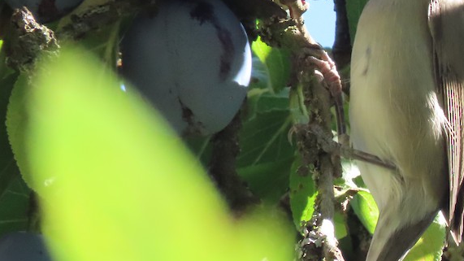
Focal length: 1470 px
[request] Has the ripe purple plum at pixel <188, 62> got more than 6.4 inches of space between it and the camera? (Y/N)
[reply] Y
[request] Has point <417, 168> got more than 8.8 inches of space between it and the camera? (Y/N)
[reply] Y
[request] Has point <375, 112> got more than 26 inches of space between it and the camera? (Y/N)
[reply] N
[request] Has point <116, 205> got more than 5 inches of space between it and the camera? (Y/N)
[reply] Y
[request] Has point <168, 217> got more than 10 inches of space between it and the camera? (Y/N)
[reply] N
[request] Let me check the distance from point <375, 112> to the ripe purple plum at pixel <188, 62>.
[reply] approximately 0.131 metres
